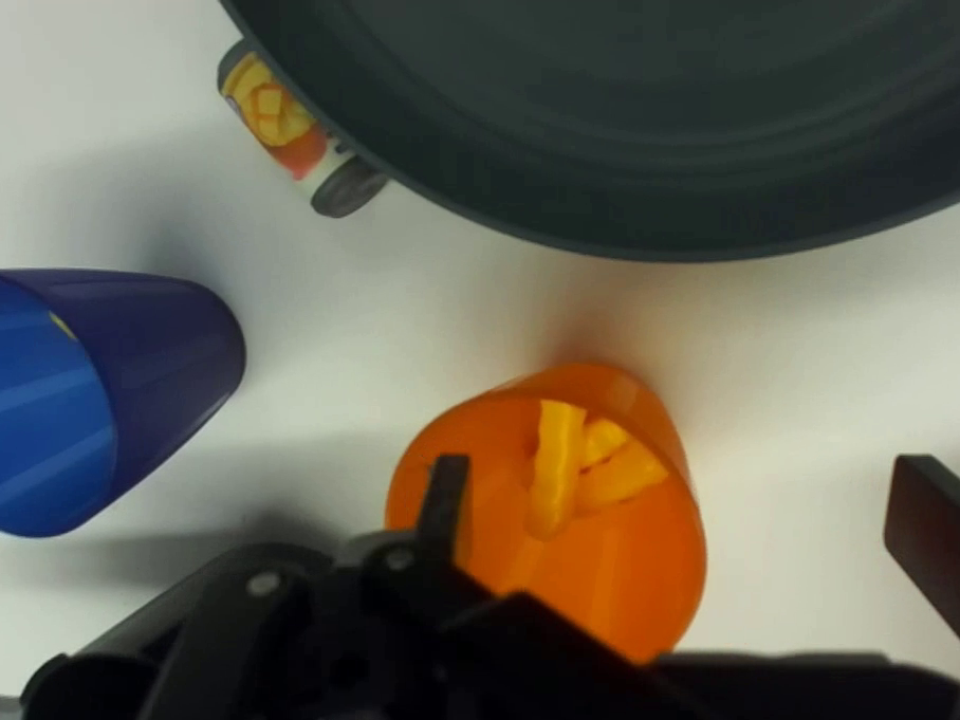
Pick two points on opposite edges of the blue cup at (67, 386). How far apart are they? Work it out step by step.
True size ≈ 7.6 cm
Edges: (67, 269), (67, 532)
Apparent size = 532 - 269 = 263 px
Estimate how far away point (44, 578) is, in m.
0.343
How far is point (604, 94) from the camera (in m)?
0.202
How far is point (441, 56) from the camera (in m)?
0.203
